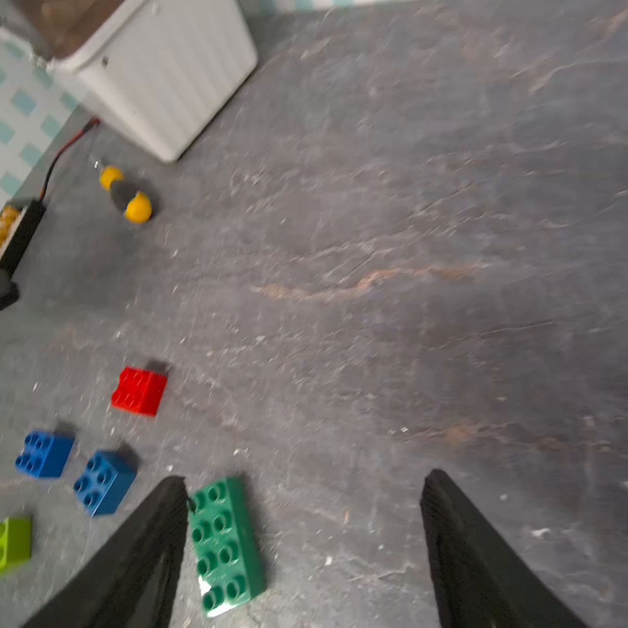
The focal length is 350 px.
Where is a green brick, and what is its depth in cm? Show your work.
Position in the image: (230, 570)
Edge pixels: (194, 553), (253, 539)
Span in the image = √((253 − 194)² + (553 − 539)²) = 61 px
Actual span ≈ 3.7 cm
Depth = focal length × actual span ÷ span in the image = 350 × 3.7 ÷ 61 = 21.2 cm
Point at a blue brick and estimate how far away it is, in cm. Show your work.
Position in the image: (104, 482)
Edge pixels: (84, 472), (123, 496)
Span in the image = √((123 − 84)² + (496 − 472)²) = 46 px
Actual span ≈ 3.6 cm
Depth = focal length × actual span ÷ span in the image = 350 × 3.6 ÷ 46 = 27.4 cm
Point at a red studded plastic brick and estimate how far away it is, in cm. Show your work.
Position in the image: (142, 384)
Edge pixels: (118, 386), (161, 397)
Span in the image = √((161 − 118)² + (397 − 386)²) = 44 px
Actual span ≈ 3.5 cm
Depth = focal length × actual span ÷ span in the image = 350 × 3.5 ÷ 44 = 27.8 cm
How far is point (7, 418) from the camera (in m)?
0.36
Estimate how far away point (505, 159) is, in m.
0.26
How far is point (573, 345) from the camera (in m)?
0.20
